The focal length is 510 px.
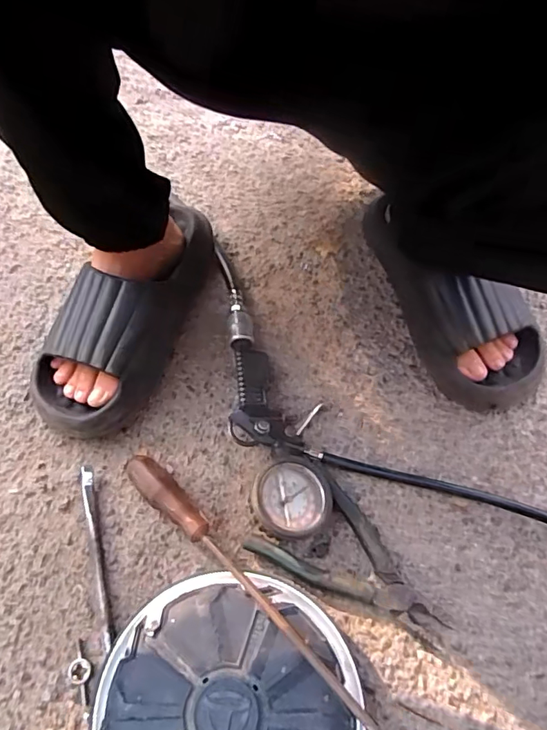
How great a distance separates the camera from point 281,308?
58.5 centimetres

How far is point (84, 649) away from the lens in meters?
0.415

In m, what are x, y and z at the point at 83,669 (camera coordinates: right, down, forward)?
(-0.158, 0.253, 0.405)

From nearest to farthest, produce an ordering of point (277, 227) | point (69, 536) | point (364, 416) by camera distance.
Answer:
point (69, 536) < point (364, 416) < point (277, 227)

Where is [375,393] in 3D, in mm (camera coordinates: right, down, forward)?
(107, 31, 530)

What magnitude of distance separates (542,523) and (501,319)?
0.199 meters

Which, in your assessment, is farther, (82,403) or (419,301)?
(419,301)

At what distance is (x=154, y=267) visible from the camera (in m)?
0.541

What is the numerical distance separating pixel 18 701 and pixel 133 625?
0.114 meters

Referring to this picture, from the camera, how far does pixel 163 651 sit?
38.0cm

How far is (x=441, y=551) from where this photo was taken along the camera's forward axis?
454mm

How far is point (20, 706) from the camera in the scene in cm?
39.3

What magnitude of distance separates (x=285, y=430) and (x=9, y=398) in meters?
0.294

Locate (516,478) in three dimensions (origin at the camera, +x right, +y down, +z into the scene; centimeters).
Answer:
(23.7, 11.1, 48.8)

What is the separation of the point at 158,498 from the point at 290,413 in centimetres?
15.9

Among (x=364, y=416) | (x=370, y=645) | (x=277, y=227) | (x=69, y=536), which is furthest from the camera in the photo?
(x=277, y=227)

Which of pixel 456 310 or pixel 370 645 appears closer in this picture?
pixel 370 645

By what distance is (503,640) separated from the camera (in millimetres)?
419

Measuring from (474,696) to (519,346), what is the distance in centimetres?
32.9

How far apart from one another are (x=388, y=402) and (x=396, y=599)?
19.3 centimetres

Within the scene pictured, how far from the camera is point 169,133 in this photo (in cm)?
72.2

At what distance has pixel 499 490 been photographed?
48.2cm

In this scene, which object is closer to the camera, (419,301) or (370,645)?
(370,645)
